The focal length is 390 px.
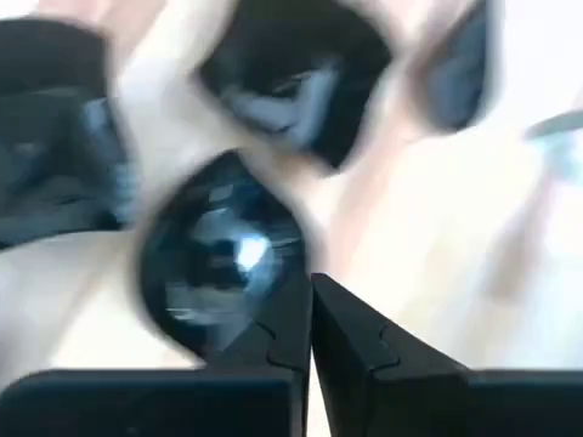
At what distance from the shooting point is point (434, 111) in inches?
10.27

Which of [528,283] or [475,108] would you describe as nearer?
[475,108]

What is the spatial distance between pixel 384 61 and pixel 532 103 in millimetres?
156

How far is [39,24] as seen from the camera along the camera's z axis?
157 mm

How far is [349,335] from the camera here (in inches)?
2.77

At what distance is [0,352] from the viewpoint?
17.3 centimetres

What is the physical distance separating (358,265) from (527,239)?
0.144 metres

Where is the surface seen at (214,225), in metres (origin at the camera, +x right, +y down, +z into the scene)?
(-0.037, 0.003, 0.185)

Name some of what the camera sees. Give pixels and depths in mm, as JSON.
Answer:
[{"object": "pointed round plate", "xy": [221, 254], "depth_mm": 185}]

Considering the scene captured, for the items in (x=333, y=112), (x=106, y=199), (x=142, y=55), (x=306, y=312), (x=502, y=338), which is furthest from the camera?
(x=502, y=338)

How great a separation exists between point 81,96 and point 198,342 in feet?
0.398

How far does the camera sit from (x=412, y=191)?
259 mm

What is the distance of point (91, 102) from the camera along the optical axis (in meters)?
0.167

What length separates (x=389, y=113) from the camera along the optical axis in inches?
9.96

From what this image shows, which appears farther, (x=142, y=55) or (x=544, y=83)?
(x=544, y=83)

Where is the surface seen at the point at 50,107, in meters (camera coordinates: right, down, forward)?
(-0.107, -0.049, 0.170)

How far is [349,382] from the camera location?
0.070m

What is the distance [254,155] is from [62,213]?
10.1cm
